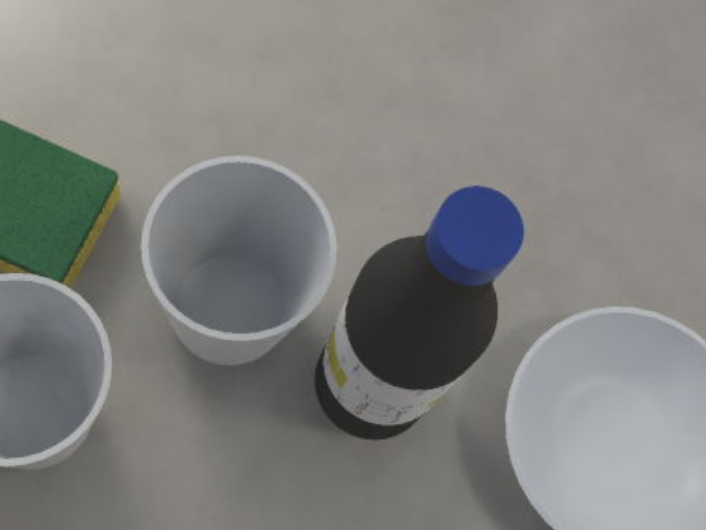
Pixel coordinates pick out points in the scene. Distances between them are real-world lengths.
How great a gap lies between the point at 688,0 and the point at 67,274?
15.60 inches

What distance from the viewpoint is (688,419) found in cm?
63.8

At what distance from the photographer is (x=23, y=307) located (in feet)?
1.818

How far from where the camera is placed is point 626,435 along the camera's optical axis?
635 millimetres

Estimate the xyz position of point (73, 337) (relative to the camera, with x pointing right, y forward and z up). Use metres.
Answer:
(-0.129, 0.567, -0.033)

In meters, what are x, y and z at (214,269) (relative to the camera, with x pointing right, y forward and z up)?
(-0.071, 0.632, -0.002)

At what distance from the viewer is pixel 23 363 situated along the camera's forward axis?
603mm

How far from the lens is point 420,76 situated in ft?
2.257

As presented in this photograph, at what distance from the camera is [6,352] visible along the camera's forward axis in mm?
592

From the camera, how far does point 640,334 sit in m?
0.636

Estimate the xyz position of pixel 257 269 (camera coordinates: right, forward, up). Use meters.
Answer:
(-0.049, 0.635, -0.002)

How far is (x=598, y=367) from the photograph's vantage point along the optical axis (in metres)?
0.642

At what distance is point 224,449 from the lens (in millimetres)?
608
